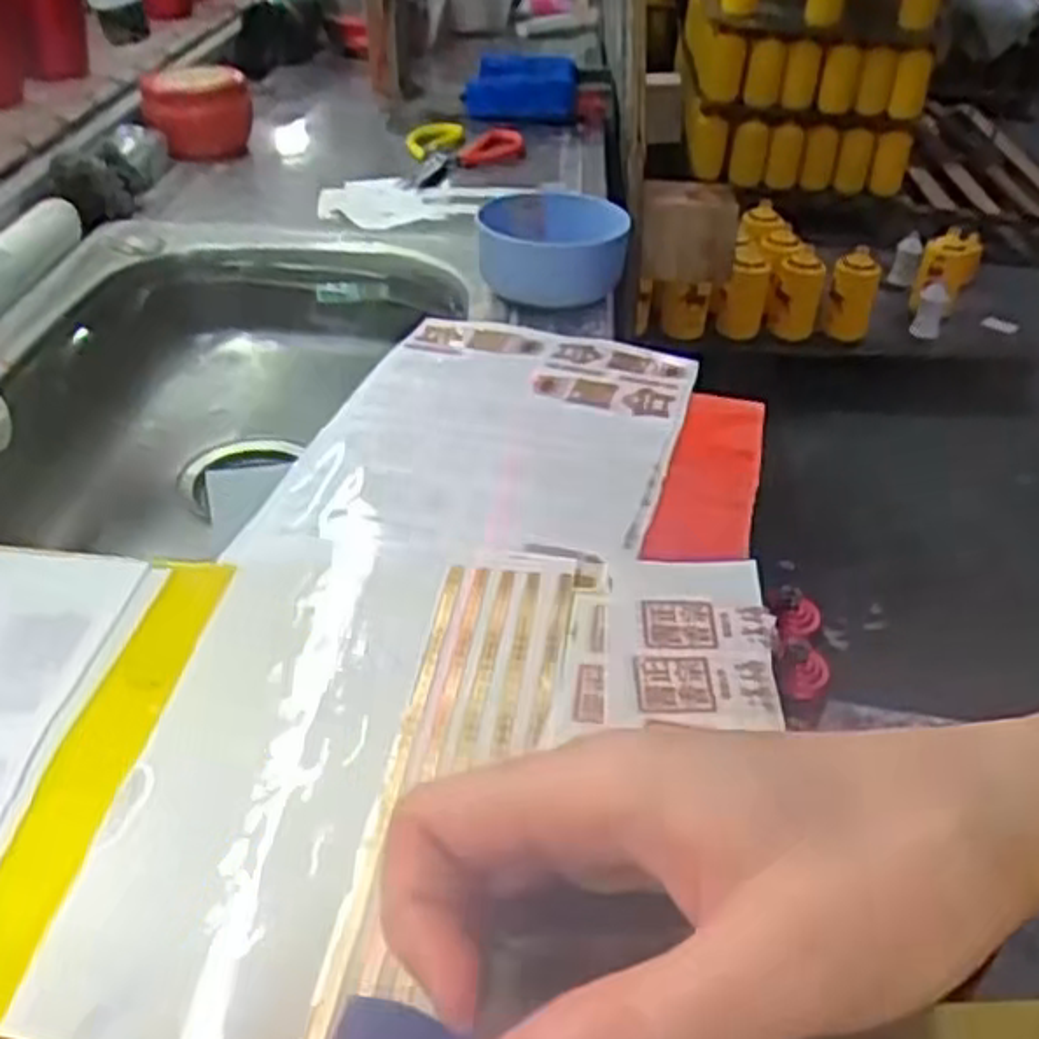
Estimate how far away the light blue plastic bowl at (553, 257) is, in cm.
75.0
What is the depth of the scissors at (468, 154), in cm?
104.5
